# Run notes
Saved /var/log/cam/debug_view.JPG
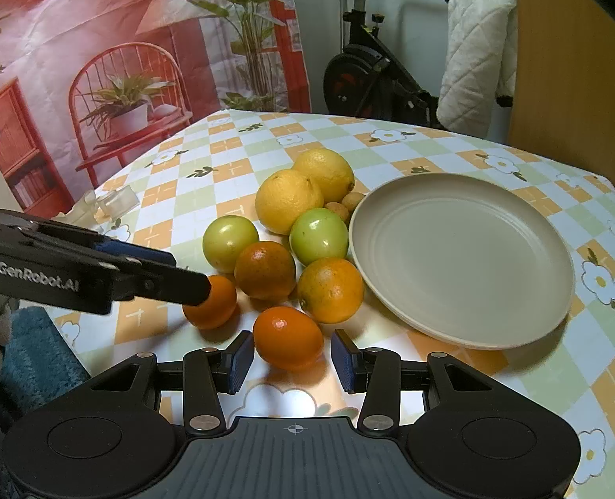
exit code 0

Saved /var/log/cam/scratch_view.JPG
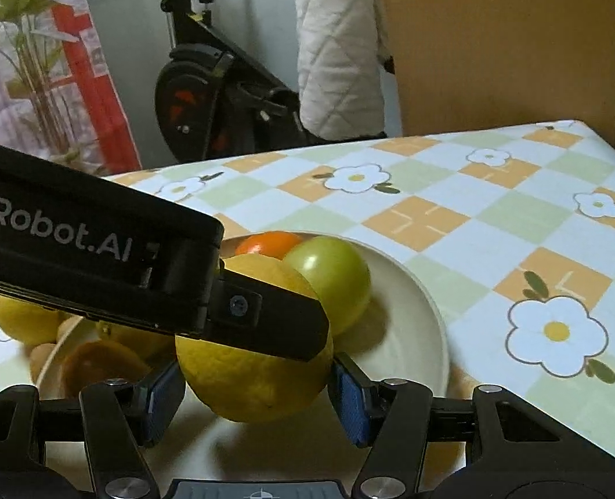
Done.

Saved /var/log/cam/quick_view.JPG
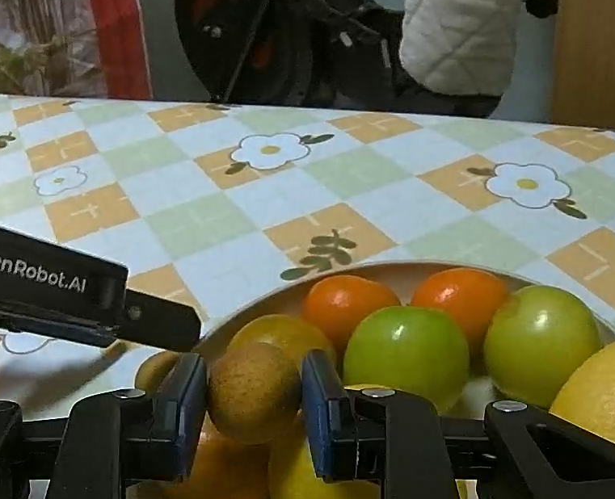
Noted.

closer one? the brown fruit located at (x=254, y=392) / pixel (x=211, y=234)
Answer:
the brown fruit located at (x=254, y=392)
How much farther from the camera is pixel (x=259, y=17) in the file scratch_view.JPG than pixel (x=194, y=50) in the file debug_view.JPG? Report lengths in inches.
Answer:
20.1 inches
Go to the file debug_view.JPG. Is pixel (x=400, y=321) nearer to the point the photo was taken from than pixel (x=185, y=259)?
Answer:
yes
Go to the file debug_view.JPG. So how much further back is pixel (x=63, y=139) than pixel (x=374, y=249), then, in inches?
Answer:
~17.5 inches
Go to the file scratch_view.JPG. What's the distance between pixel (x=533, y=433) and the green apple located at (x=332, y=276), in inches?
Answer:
~4.9 inches
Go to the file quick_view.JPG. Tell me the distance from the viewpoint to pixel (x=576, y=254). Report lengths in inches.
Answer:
~12.2 inches
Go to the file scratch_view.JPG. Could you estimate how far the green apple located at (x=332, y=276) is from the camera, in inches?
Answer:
~7.4 inches
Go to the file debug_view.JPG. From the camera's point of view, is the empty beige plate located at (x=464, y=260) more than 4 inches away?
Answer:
yes
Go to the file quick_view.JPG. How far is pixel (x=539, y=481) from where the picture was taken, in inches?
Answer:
~2.8 inches
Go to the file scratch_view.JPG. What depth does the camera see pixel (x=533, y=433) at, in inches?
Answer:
~2.9 inches
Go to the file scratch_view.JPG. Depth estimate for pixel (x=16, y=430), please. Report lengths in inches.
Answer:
~2.4 inches
